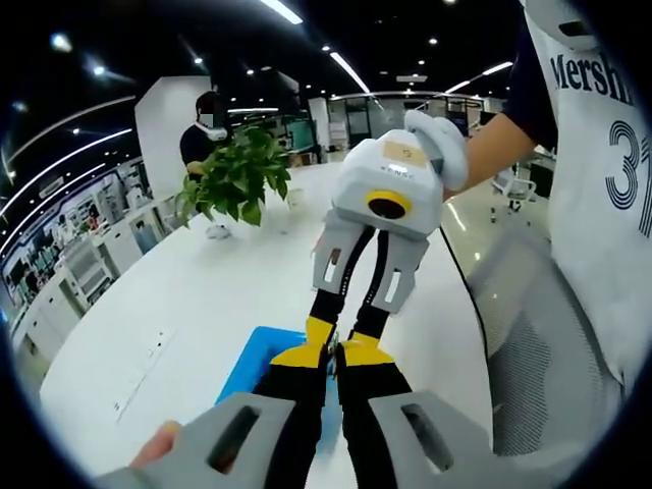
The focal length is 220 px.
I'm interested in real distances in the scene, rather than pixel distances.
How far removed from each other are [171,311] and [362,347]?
20.37 inches

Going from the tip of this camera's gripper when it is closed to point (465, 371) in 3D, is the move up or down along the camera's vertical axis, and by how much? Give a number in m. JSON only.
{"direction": "down", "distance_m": 0.119}

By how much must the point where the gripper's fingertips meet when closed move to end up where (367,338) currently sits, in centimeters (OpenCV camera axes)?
(2.4, 1.0, 3.1)

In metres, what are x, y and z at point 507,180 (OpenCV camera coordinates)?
(1.834, -0.672, 1.584)

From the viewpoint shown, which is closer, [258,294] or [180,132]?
[258,294]

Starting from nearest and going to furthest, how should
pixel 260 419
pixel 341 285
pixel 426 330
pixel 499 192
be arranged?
pixel 260 419
pixel 341 285
pixel 426 330
pixel 499 192

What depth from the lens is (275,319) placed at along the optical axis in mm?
373

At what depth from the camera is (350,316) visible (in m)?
0.36

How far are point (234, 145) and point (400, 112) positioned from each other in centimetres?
637.4

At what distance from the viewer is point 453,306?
0.33 metres

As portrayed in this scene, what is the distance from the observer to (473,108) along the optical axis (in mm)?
4208

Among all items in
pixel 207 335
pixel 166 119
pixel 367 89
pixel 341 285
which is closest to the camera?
pixel 341 285

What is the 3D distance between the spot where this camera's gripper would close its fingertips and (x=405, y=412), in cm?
6.9

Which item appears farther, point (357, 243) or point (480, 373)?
point (480, 373)

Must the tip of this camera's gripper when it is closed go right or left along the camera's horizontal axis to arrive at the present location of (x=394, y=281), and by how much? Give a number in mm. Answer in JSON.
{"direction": "right", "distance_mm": 45}

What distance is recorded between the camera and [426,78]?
13.043ft

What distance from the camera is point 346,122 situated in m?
5.78

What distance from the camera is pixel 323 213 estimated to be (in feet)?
2.53

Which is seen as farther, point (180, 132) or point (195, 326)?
point (180, 132)

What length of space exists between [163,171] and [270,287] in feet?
11.27

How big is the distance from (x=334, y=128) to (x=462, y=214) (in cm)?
514.8

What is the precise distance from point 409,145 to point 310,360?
12.6cm

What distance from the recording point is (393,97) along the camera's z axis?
5.04m

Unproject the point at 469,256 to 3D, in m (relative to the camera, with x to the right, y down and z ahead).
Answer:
(1.184, 0.088, 1.563)

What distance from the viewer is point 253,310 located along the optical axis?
0.40 metres

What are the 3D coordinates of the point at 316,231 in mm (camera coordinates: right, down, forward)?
(-43, -43, 655)

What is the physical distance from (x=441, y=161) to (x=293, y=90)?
1.97 m
